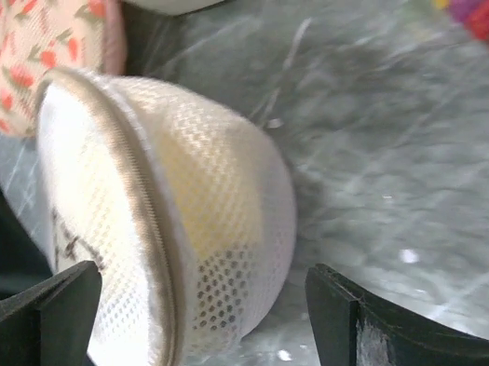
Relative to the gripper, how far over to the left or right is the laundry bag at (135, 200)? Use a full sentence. With respect to the gripper tips, the lateral displacement of the laundry bag at (135, 200) is 0.9 in to the left.
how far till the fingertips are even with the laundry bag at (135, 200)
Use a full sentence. Looking down the gripper's axis, the fingertips are behind the laundry bag at (135, 200) by 0.6 in.
